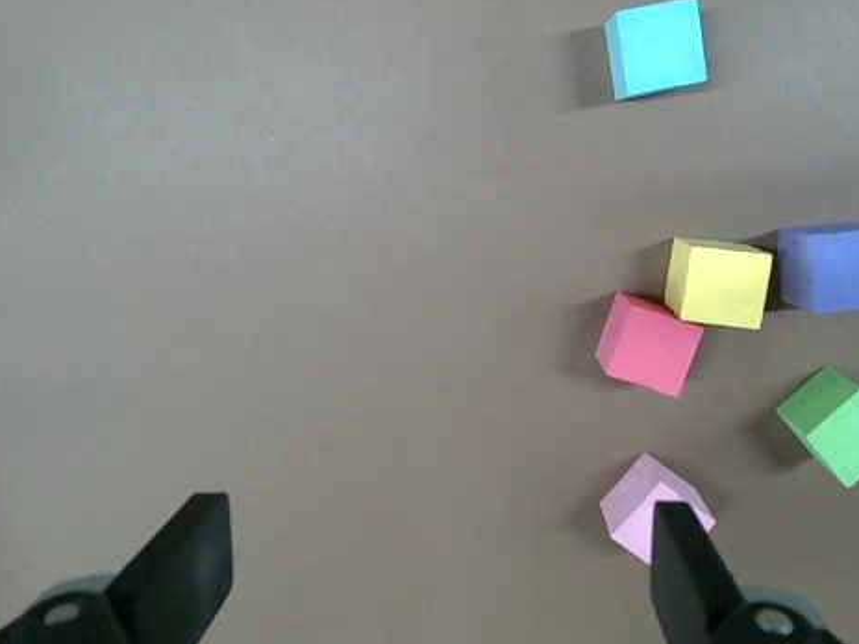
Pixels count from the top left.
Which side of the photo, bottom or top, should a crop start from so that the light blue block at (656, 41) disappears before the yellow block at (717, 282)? top
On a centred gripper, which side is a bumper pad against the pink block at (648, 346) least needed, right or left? left
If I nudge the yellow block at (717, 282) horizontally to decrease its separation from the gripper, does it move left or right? left
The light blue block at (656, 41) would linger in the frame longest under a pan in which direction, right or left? right
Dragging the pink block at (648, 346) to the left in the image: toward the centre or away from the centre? toward the centre
